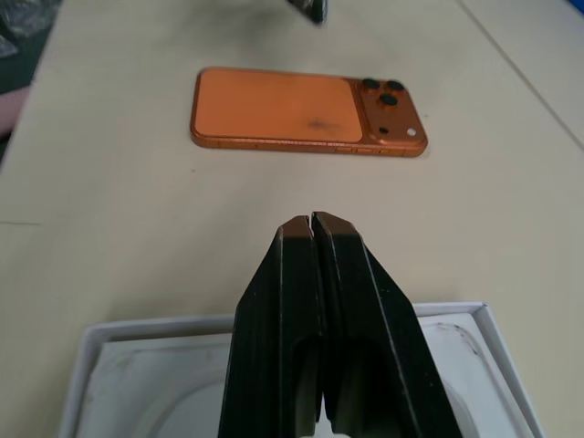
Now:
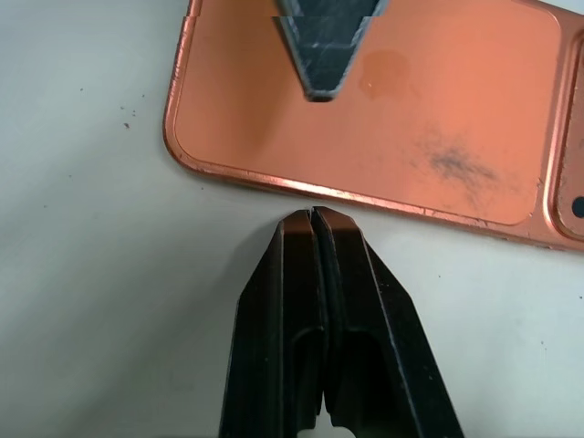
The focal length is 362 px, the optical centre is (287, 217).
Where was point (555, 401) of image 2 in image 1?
[438, 289]
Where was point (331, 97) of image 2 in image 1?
moved
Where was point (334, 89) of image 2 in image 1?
moved
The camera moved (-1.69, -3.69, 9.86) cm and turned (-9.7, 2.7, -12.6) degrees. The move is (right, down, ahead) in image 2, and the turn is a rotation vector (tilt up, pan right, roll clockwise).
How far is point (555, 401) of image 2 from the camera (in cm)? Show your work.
Same point in image 1: (438, 289)
Lens distortion: small
With the camera's turn undone = (438, 289) rotated by (9.7, -2.7, 12.6) degrees = (403, 254)
Parallax in x = 403 - 555 = -152 px
Pixels from centre = 403 - 287 = 116 px
Depth = (focal length · move right - pixels from centre · move ahead) / parallax = (362 · (-1.69) - 116 · 9.86) / (-152) = (-611.78 - 1143.76) / (-152) = -1755.54 / (-152) = 11.5 cm
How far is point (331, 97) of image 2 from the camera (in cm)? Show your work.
Same point in image 1: it moved, so can't triangulate
Depth by eye ≈ 7.7 cm
